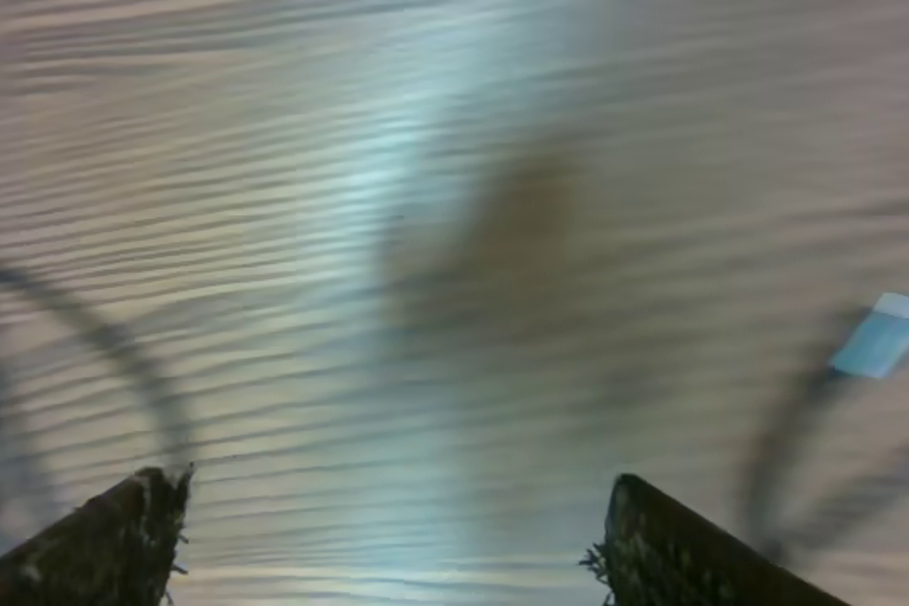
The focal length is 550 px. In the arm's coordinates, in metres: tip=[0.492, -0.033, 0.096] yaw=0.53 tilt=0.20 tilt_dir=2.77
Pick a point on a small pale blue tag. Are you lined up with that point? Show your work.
Small pale blue tag: pixel (884, 334)
Going straight down, the gripper lands at: (436, 322)
Gap right in the image ≈ 0.140 m
Gap up in the image ≈ 0.004 m
Image right, in the arm's axes = (cos(yaw), sin(yaw)) = (cos(0.53), sin(0.53)) = (0.863, 0.506)
Image up, in the arm's axes = (-sin(yaw), cos(yaw)) = (-0.506, 0.863)
Move = gap right · image right + gap up · image up = 0.140 · (0.863, 0.506) + 0.004 · (-0.506, 0.863) = (0.119, 0.074) m
Target = tip + move = (0.492, -0.033) + (0.119, 0.074) = (0.611, 0.041) m
Length of the move = √(0.119² + 0.074²) = 0.140 m
Lined up (within 0.02 m)? 0.140 ≥ 0.02, so no
